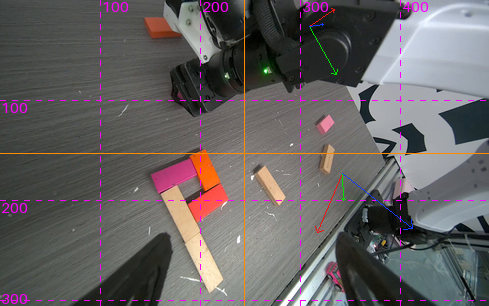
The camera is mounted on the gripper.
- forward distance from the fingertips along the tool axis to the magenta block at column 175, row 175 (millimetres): 153
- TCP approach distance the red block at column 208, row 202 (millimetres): 144
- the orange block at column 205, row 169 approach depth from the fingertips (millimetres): 177
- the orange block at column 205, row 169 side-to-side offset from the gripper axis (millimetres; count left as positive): +74
